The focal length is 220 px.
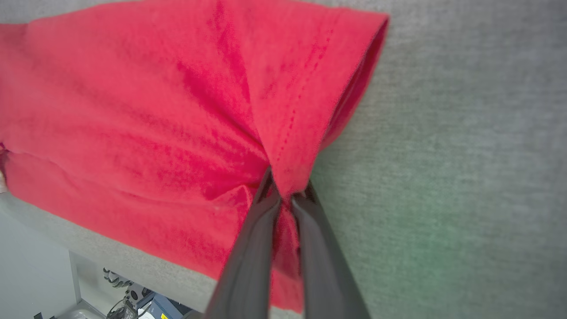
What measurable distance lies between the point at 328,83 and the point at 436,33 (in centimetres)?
3.9

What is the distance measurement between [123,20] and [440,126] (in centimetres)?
15.4

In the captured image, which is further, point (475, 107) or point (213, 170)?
point (213, 170)

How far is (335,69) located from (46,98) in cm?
20.0

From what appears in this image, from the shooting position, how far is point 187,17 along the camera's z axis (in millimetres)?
94

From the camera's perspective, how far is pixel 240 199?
108 mm

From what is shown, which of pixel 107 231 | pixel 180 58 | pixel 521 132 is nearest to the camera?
pixel 521 132

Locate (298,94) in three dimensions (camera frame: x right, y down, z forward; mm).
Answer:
(6, -24, 82)

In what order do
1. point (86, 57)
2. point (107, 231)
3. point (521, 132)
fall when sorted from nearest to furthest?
point (521, 132), point (86, 57), point (107, 231)

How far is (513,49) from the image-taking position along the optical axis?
64 mm

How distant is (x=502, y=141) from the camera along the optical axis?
0.07 metres

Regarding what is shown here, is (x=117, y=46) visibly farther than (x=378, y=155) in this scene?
Yes

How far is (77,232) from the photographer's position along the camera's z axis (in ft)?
0.61

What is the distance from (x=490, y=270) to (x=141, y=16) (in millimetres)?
190

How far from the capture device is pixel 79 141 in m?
0.14

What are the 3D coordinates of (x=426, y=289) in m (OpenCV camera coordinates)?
(0.062, 0.057, 0.090)

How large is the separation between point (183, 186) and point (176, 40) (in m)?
0.07

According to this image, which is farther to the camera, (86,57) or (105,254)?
(105,254)

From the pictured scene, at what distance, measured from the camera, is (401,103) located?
0.08 m

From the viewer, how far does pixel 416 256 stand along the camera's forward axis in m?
0.09

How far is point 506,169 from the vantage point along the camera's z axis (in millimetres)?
72

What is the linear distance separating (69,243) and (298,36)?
0.913ft

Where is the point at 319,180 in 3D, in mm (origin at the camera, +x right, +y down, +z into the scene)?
(16, 10, 94)
